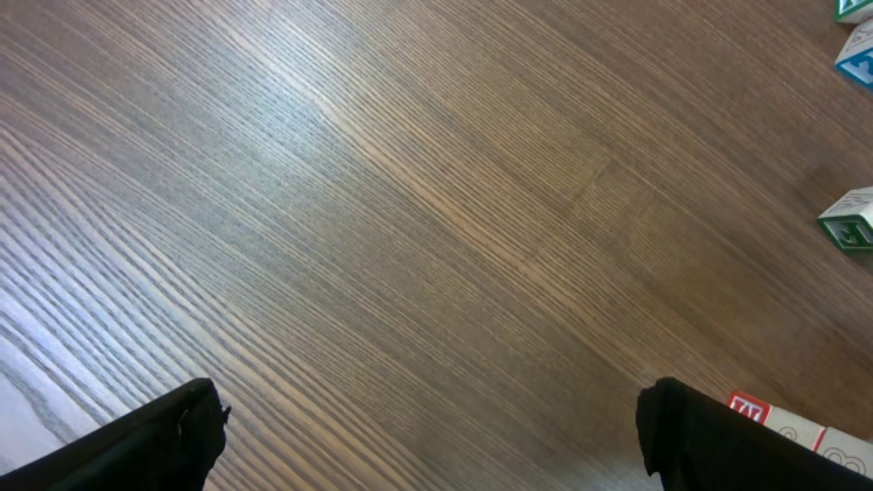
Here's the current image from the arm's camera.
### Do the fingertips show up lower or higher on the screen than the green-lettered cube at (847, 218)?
In the photo, the fingertips appear lower than the green-lettered cube at (847, 218).

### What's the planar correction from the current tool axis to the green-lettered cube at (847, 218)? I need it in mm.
It's 253 millimeters right and 32 millimeters down.

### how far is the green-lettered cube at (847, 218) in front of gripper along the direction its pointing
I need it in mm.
181 millimeters along the approach axis.

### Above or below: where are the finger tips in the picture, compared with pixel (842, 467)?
In the picture, the finger tips are above pixel (842, 467).

